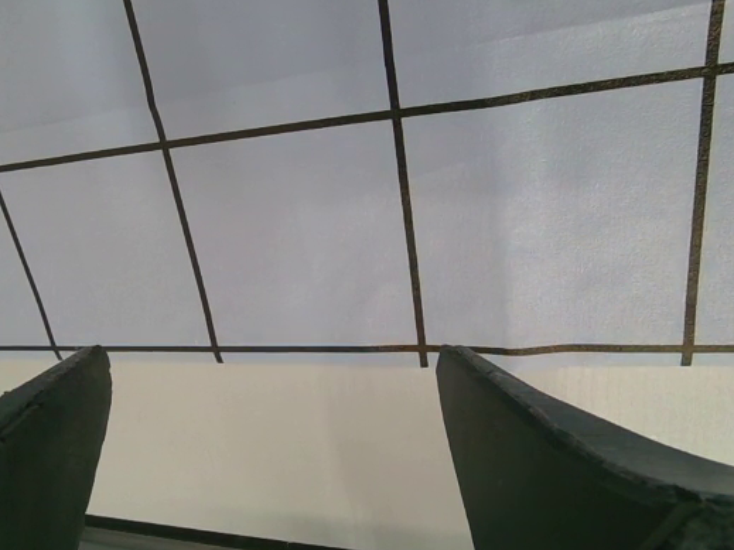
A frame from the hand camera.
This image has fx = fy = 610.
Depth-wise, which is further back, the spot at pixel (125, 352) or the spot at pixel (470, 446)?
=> the spot at pixel (125, 352)
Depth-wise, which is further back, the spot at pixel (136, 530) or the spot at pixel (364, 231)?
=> the spot at pixel (136, 530)
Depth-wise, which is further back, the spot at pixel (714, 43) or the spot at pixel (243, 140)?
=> the spot at pixel (243, 140)
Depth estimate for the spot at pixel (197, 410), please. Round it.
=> 26 centimeters
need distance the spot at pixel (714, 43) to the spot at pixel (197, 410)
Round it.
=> 22 centimeters
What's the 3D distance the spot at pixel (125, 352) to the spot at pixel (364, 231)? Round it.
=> 12 centimeters
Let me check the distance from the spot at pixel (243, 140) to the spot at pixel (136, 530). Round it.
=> 25 centimeters
